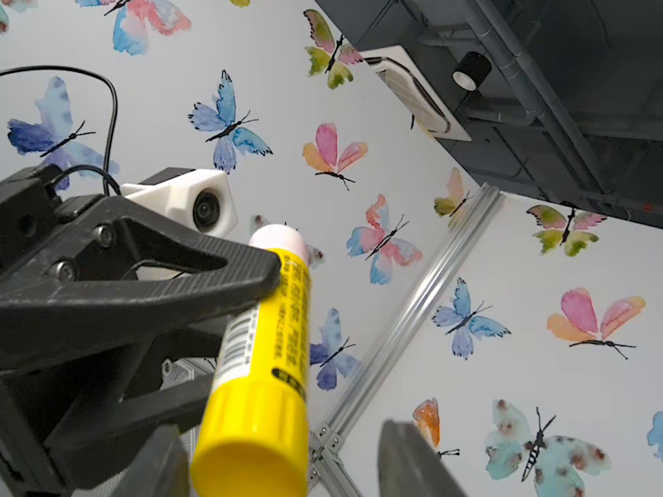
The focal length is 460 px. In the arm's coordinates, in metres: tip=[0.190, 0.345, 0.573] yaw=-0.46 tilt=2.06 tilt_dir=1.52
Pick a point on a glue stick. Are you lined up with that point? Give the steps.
Glue stick: at (249, 460)
Spot straight below the gripper: (276, 455)
Gap right in the image ≈ -0.005 m
Gap up in the image ≈ -0.009 m
Image right, in the arm's axes = (cos(yaw), sin(yaw)) = (cos(-0.46), sin(-0.46)) = (0.896, -0.444)
Image up, in the arm's axes = (-sin(yaw), cos(yaw)) = (0.444, 0.896)
Move = gap right * image right + gap up * image up = -0.005 * (0.896, -0.444) + (-0.009) * (0.444, 0.896) = (-0.008, -0.006) m
Target = tip + move = (0.190, 0.345) + (-0.008, -0.006) = (0.182, 0.339) m
Length of the move = sqrt((-0.008)^2 + (-0.006)^2) = 0.010 m
Lined up (within 0.02 m)? 0.010 < 0.02, so yes
